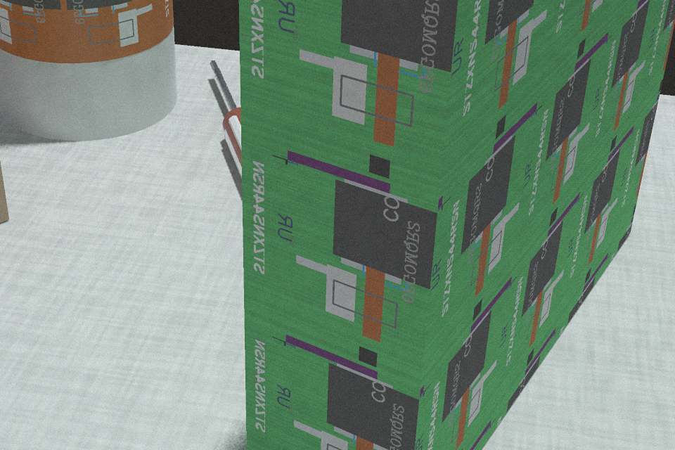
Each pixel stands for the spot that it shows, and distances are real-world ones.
**Question:** Find the distance between pixel x=130, y=19 and pixel x=377, y=31. Reply in plain English.
**Answer:** My estimate is 286 millimeters.

**Question:** Find the distance between pixel x=232, y=57 and pixel x=407, y=255. Reply in plain English.
**Answer:** My estimate is 364 millimeters.

**Question:** Find the distance between pixel x=127, y=52 and pixel x=142, y=88. Reply in plain English.
**Answer:** My estimate is 22 millimeters.

**Question:** Is it the case that pixel x=230, y=30 is closer to the camera than pixel x=377, y=31? Yes or no?
**Answer:** No

**Question:** Is the distance from the camera to pixel x=407, y=255 greater than the distance to pixel x=232, y=57? Yes or no?
**Answer:** No

